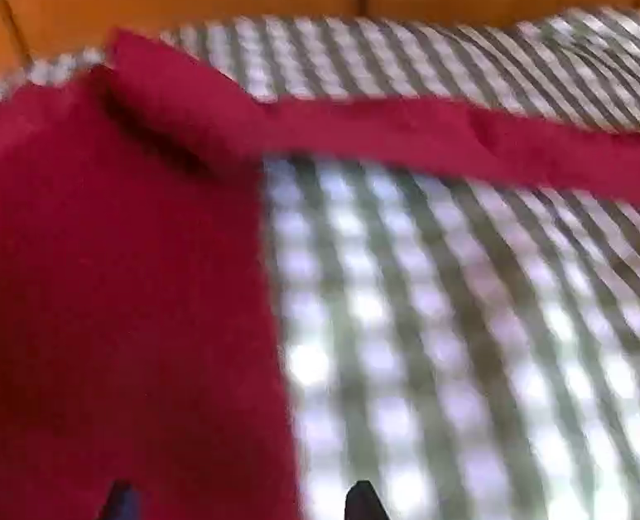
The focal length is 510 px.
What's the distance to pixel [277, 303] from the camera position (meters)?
0.208m.
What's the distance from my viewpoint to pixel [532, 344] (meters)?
0.189m.
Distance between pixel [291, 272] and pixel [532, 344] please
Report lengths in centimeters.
10.7cm.
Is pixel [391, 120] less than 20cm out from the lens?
No.
